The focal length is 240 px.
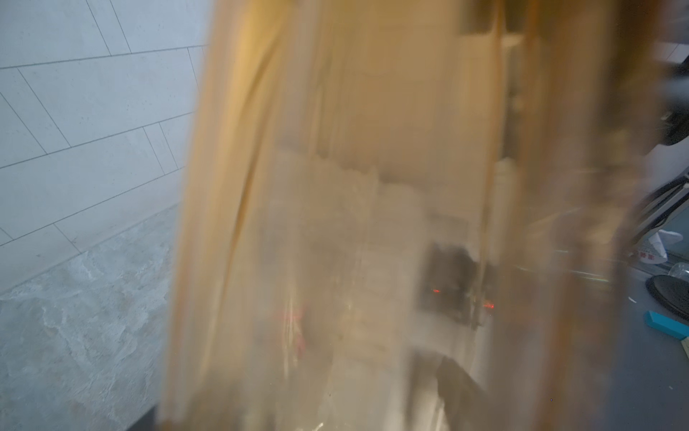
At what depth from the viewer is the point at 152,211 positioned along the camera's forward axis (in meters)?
0.617

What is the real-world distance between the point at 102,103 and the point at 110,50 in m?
0.094

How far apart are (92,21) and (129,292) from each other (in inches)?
18.07

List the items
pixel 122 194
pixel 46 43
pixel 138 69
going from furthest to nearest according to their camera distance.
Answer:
pixel 122 194 → pixel 138 69 → pixel 46 43

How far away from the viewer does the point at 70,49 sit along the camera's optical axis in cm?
42.1

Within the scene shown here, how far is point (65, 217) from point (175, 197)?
21.5 cm

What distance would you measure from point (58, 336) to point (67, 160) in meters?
0.316

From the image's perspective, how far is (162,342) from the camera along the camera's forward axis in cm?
40.2

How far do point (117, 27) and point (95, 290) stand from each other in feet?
1.526

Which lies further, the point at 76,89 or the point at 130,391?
the point at 76,89

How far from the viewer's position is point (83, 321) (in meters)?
0.415

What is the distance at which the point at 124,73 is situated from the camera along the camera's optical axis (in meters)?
0.485

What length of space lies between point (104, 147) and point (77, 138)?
4.2 cm

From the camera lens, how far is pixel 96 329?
16.07 inches

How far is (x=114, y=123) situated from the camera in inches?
20.00

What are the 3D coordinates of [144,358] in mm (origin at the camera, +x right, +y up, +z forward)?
(-304, -198, 385)

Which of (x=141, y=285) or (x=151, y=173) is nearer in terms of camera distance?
(x=141, y=285)

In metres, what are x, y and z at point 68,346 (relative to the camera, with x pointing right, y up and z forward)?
(-0.431, -0.181, 0.388)

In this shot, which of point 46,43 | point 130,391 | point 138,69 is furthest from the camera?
point 138,69

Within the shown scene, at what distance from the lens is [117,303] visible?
442mm

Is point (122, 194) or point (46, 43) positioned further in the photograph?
point (122, 194)

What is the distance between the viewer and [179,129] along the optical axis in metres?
0.612

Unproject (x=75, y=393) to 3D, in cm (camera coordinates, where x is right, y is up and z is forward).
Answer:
(-37.6, -22.7, 34.7)
